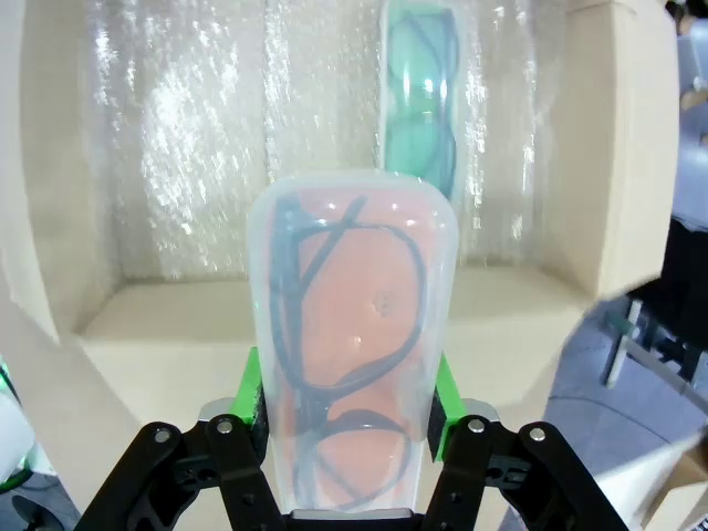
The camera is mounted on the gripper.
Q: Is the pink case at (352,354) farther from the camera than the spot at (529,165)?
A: no
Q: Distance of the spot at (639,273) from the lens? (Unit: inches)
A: ~9.4 in
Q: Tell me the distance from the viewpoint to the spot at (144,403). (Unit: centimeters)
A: ~22.9 cm
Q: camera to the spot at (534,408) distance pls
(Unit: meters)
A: ~0.340 m
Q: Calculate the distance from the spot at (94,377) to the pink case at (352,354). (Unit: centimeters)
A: ~27.8 cm
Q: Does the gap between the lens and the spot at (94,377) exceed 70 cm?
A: no
